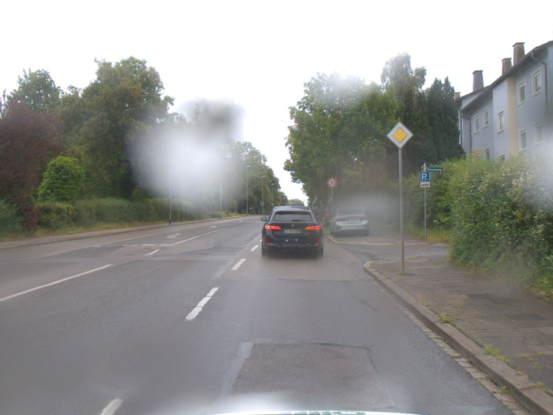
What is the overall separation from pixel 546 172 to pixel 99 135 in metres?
46.1

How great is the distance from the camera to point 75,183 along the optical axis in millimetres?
36866

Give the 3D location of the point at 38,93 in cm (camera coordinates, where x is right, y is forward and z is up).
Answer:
(-3149, 7471, 1432)

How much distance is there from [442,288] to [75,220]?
102ft

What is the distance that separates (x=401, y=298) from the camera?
29.9 feet

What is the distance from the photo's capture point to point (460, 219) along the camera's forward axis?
40.4 ft

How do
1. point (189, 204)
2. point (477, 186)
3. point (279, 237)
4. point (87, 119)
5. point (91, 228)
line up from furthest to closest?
point (189, 204)
point (87, 119)
point (91, 228)
point (279, 237)
point (477, 186)

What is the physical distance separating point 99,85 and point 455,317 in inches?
1835

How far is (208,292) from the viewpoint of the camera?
377 inches

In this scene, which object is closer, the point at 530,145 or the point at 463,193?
the point at 463,193

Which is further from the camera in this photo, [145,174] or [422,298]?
[145,174]

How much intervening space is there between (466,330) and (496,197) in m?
5.40

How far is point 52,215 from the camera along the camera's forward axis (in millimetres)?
31742

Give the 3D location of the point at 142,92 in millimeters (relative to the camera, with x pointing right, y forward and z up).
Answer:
(-12159, 51013, 9919)

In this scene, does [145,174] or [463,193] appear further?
[145,174]

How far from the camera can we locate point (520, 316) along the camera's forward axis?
717cm

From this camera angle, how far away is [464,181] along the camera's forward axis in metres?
13.1

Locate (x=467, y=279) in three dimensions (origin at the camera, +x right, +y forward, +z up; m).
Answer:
(3.50, 10.13, -1.26)

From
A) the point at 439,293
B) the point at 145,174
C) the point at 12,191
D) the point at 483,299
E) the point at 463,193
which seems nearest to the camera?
the point at 483,299

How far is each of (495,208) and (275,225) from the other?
21.1ft

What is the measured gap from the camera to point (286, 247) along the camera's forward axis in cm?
1596

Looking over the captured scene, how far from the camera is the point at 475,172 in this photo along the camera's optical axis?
1238 cm

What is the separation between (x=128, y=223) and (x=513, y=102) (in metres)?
29.6
